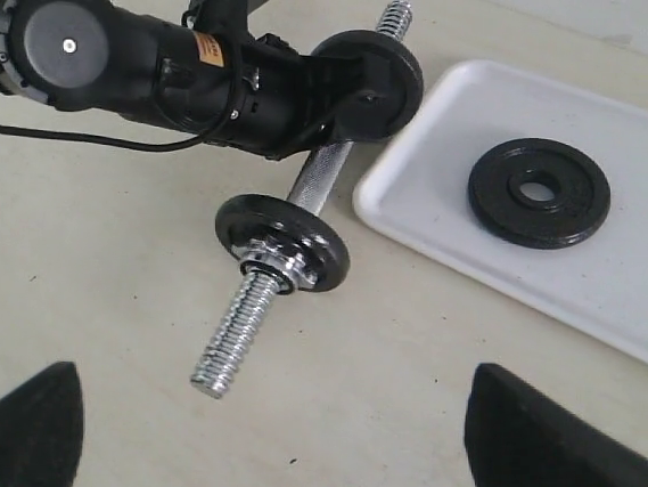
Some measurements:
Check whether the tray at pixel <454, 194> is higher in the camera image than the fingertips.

Yes.

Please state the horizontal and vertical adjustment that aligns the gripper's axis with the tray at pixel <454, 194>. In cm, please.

Aligning the claw with the tray at pixel <454, 194> in the gripper's frame takes 13.7 centimeters right and 3.9 centimeters down.

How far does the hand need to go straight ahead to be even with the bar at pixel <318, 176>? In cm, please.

Close to 26.7 centimeters.

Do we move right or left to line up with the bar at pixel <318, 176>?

Hmm, right.

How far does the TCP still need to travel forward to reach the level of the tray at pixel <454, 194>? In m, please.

0.318 meters ahead.

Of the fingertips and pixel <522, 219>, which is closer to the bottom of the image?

The fingertips are closer to the bottom edge than pixel <522, 219>.

